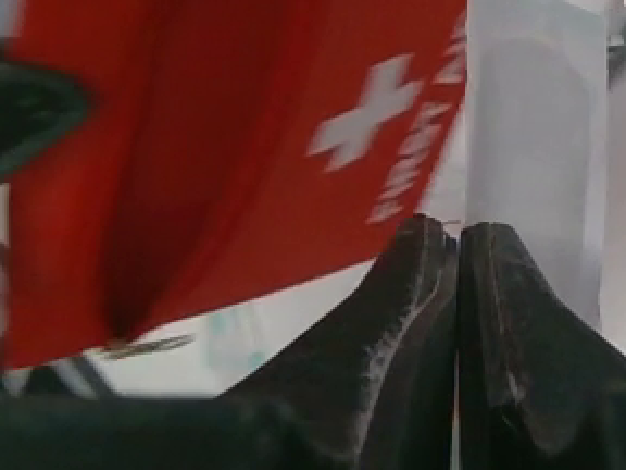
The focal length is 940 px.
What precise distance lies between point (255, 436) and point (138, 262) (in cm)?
20.6

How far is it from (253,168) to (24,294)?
0.223 feet

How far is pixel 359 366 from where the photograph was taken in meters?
0.088

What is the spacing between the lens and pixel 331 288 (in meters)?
0.422

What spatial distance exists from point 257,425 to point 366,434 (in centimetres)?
3.0

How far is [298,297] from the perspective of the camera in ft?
1.437

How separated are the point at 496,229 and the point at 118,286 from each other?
0.447 feet

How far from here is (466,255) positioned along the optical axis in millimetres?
129

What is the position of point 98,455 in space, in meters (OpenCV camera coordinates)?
(-0.007, 0.008, 0.035)

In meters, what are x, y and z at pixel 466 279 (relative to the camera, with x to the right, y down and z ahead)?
(0.020, 0.006, 0.122)

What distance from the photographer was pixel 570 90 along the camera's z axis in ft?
0.499

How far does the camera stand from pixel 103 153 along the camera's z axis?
0.749 feet

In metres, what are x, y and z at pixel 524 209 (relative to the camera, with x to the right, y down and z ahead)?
(0.035, -0.004, 0.151)

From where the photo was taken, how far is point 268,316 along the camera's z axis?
453mm

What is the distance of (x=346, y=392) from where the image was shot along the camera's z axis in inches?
3.22

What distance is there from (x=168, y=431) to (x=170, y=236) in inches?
7.94

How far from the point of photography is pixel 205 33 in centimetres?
20.3
